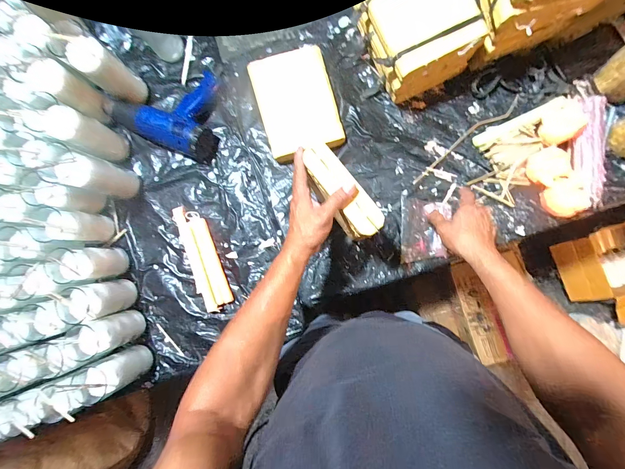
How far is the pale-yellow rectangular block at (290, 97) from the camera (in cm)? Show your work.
Edges: (261, 58), (291, 160)
True size ≈ 23.1 cm
Size in the image = √((291 − 261)² + (160 − 58)²) = 106 px
Focal length ≈ 280 px
Distance = focal length × true size ÷ size in the image = 280 × 23.1 ÷ 106 = 61.0 cm
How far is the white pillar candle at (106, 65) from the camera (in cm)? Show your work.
Edges: (68, 41), (146, 101)
True size ≈ 20.7 cm
Size in the image = √((146 − 68)² + (101 − 41)²) = 98 px
Distance = focal length × true size ÷ size in the image = 280 × 20.7 ÷ 98 = 59.1 cm
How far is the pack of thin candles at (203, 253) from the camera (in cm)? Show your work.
Edges: (180, 206), (218, 311)
True size ≈ 24.5 cm
Size in the image = √((218 − 180)² + (311 − 206)²) = 112 px
Distance = focal length × true size ÷ size in the image = 280 × 24.5 ÷ 112 = 61.2 cm
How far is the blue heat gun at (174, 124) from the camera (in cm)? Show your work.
Edges: (105, 107), (213, 106)
True size ≈ 23.5 cm
Size in the image = √((213 − 105)² + (107 − 106)²) = 108 px
Distance = focal length × true size ÷ size in the image = 280 × 23.5 ÷ 108 = 60.9 cm
